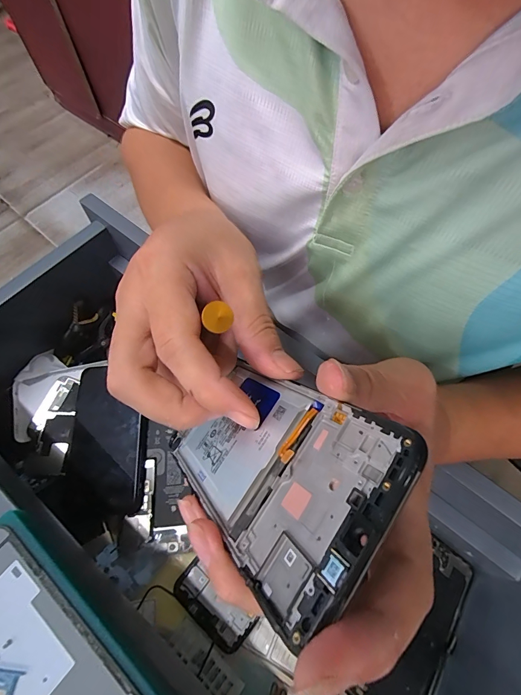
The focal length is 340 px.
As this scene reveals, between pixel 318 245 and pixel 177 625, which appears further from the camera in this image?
pixel 177 625

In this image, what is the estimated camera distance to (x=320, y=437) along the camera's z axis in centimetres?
13.5

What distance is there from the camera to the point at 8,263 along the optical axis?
1.19 m

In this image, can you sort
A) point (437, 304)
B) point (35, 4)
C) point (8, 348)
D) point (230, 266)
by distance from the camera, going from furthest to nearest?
point (35, 4)
point (8, 348)
point (437, 304)
point (230, 266)

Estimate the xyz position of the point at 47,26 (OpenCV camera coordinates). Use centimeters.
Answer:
(-65.2, -98.3, 103.1)

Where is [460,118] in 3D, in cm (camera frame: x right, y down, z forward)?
(8.1, -9.2, 13.6)

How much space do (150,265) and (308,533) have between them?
0.447 feet

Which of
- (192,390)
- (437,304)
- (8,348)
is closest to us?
(192,390)

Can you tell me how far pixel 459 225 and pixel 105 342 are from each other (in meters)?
0.37

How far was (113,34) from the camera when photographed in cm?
99.0

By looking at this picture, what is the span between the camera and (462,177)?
0.16 metres

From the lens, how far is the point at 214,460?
170mm

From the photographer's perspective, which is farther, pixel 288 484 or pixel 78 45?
pixel 78 45

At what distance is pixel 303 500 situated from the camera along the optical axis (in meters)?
0.12

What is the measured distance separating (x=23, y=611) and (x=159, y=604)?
16.3cm

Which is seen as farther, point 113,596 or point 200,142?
point 113,596

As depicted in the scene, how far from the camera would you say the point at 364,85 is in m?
0.15

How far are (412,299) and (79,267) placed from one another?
344mm

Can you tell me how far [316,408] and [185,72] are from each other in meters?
0.23

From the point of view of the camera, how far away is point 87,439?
35.8 centimetres

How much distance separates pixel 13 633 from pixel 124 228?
318mm

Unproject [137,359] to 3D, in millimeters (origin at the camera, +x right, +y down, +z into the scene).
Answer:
(-57, 5, 158)

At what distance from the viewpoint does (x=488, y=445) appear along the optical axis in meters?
0.23
